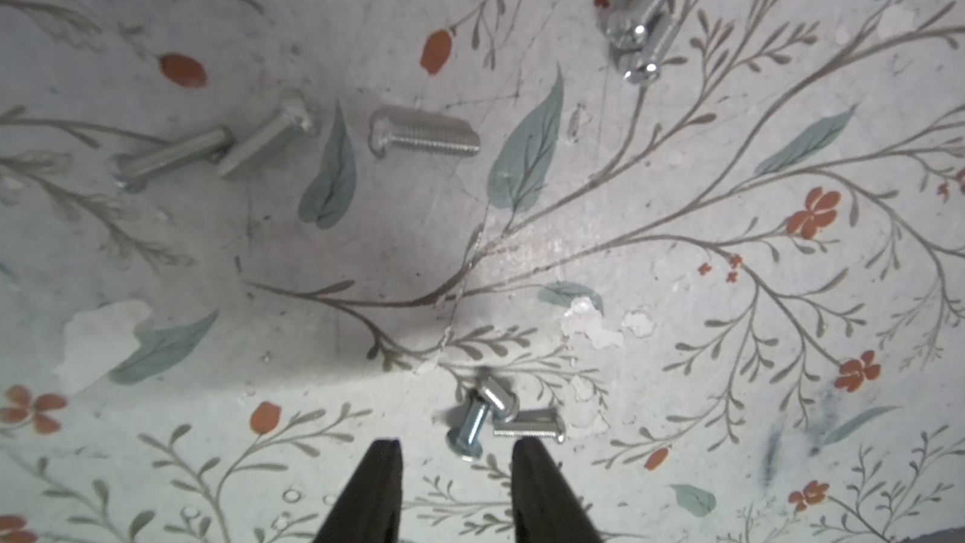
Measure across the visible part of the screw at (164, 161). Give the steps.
Physical size ≈ 2.5 cm
Edge pixels: (112, 177), (233, 142)
Apparent size = √((233 − 112)² + (177 − 142)²) = 126 px
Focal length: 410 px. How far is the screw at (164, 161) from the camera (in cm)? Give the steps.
Distance from the camera = focal length × physical size ÷ apparent size = 410 × 2.5 ÷ 126 = 8.1 cm
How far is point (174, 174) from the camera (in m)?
0.084
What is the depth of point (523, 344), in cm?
11.8
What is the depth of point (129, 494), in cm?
11.4
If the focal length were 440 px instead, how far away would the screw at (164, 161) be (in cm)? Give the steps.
Distance from the camera = focal length × physical size ÷ apparent size = 440 × 2.5 ÷ 126 = 8.7 cm
